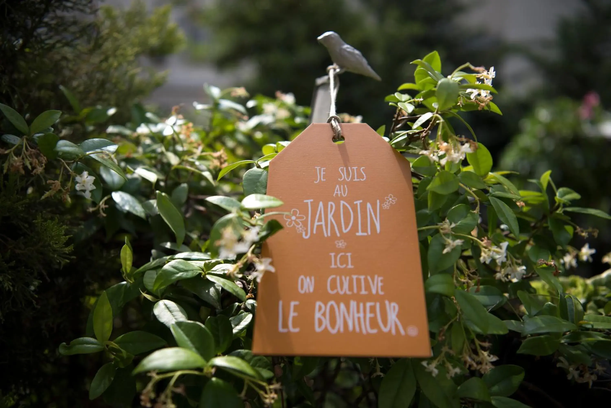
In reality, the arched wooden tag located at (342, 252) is 12.4 cm wide.
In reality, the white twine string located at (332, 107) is 0.3 cm wide.
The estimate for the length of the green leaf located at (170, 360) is 4.9 cm.
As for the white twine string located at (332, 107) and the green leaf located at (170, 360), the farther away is the white twine string.
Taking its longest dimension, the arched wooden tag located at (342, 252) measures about 18.3 cm.
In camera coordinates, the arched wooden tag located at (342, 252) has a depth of 44.4 cm.
